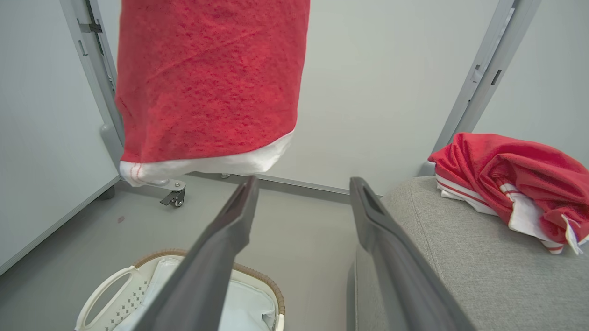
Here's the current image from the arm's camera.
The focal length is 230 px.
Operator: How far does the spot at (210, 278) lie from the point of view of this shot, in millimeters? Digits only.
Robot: 65
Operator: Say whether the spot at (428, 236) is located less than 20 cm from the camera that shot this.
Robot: No.
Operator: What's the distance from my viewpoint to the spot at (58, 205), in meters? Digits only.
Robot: 0.551
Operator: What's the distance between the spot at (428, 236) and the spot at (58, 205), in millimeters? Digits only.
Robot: 811
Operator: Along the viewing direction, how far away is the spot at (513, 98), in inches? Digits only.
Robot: 21.2
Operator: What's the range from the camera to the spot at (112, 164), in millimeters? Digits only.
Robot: 688
